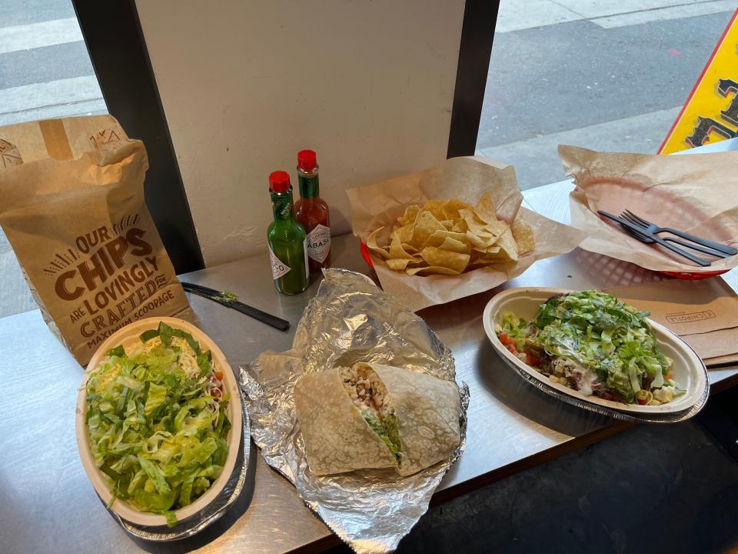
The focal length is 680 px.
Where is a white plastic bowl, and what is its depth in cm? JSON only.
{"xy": [665, 340], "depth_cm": 72.2}
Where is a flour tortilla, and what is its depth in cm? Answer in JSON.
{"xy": [359, 439], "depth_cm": 62.1}
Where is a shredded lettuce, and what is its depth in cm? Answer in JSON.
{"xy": [158, 422], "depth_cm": 62.3}
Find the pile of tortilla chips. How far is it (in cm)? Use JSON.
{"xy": [451, 238], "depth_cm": 76.5}
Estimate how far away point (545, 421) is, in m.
0.704
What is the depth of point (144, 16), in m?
0.656
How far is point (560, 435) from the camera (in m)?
0.692
